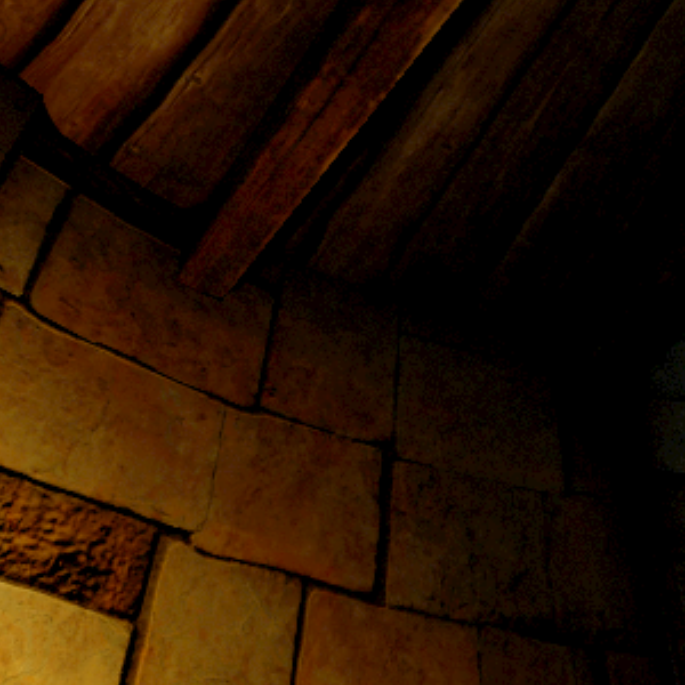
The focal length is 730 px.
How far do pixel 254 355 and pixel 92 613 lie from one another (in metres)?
1.23

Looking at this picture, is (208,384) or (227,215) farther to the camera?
(208,384)

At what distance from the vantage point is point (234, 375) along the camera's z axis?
125 inches

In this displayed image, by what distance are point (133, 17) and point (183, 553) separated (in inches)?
78.7

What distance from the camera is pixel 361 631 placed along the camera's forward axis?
2.90 metres

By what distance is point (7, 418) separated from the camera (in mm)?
2521

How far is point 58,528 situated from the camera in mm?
2507

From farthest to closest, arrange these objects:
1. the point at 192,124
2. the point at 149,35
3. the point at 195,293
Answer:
1. the point at 195,293
2. the point at 192,124
3. the point at 149,35

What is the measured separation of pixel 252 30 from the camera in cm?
260

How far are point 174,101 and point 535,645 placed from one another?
8.45ft

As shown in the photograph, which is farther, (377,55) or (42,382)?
(42,382)

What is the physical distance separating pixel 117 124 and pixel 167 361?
1.05 m

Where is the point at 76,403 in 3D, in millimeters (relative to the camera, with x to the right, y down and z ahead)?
(-1000, 210, 2717)

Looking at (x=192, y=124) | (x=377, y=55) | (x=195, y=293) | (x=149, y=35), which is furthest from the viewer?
(x=195, y=293)

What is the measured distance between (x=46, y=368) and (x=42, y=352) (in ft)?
0.21

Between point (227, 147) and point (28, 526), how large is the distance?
65.8 inches

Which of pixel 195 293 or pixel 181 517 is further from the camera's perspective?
pixel 195 293

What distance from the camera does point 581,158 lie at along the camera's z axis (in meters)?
2.98

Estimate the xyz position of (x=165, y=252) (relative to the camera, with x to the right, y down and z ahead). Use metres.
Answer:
(-0.81, -0.42, 3.25)

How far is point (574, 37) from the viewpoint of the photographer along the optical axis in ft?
8.31

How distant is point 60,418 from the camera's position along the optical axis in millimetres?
2655

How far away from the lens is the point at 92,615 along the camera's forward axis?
2474 mm

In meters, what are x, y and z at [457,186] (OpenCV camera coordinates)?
(0.49, -0.70, 3.16)
